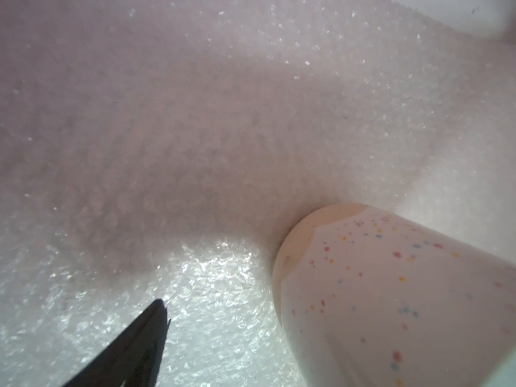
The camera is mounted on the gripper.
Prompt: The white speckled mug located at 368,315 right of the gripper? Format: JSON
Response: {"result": true}

